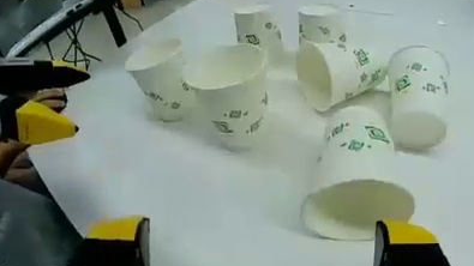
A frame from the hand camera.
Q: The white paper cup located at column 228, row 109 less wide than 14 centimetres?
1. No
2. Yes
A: 2
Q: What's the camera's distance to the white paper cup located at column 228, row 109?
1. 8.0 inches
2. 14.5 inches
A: 1
